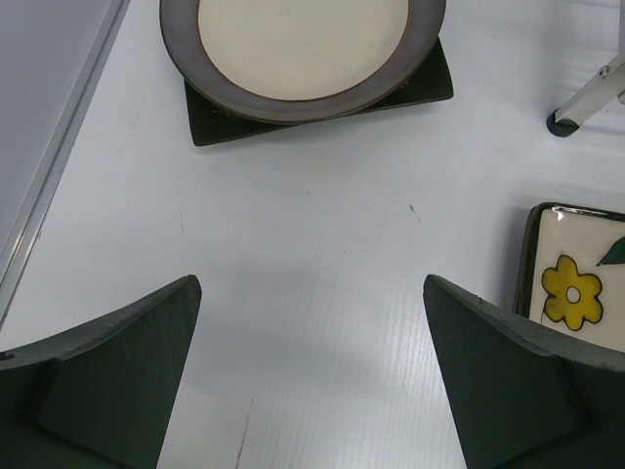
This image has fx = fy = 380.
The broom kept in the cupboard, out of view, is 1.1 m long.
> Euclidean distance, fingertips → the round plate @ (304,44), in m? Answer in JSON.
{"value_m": 0.23}
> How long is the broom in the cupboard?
The broom is 1.1 m long.
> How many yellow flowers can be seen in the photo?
There is one yellow flower.
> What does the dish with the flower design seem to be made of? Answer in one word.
Ceramic
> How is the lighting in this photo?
Even and fairly soft
